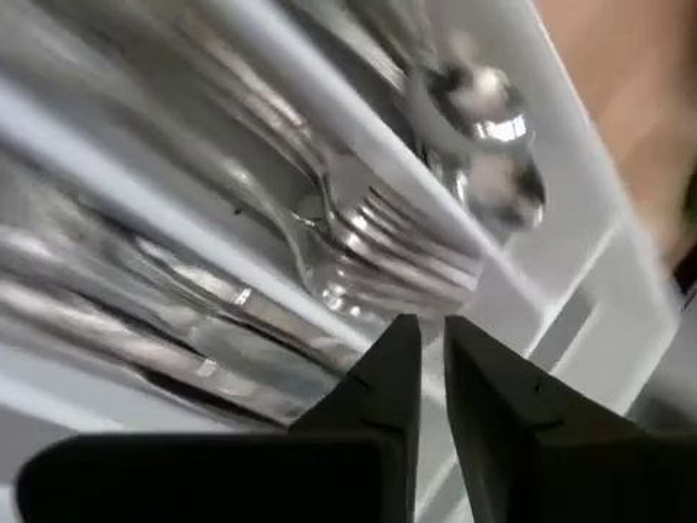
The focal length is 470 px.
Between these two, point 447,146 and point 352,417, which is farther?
point 447,146

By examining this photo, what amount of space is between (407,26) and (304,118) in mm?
47

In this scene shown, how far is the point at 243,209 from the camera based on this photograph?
0.487 feet

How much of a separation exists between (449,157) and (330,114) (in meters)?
0.049

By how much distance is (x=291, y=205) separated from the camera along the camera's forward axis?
158 millimetres

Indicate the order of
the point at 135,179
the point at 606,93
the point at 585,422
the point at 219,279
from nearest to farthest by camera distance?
1. the point at 585,422
2. the point at 135,179
3. the point at 219,279
4. the point at 606,93

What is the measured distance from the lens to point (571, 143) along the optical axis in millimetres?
188

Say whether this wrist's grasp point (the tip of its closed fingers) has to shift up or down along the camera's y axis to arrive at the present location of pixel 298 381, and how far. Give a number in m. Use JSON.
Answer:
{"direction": "down", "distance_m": 0.030}

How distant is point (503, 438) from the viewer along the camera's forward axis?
67mm

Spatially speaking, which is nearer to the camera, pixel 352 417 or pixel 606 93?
pixel 352 417

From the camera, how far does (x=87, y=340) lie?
149mm

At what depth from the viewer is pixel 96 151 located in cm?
12.9

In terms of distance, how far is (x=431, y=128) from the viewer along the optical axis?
0.556 feet

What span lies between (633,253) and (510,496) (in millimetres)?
212

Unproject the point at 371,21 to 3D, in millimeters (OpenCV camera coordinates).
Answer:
(7, -78, 152)

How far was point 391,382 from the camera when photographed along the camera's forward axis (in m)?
0.073

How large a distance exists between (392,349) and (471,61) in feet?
0.401

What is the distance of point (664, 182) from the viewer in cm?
32.4

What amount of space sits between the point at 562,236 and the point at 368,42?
14.6 centimetres

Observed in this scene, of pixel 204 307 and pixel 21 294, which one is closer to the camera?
pixel 21 294

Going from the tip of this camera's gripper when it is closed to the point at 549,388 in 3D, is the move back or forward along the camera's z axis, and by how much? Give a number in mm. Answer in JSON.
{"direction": "back", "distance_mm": 39}

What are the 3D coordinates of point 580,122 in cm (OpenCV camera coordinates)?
(9.0, -5.4, 17.8)

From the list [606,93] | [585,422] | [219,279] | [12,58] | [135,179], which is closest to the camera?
[585,422]

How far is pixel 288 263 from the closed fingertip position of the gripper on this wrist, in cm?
6.2

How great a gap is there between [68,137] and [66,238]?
0.101ft

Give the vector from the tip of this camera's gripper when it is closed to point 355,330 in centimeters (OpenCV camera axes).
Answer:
(-1.5, 0.5, 5.9)

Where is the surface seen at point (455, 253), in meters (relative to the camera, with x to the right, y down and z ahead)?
(0.042, -0.003, 0.185)
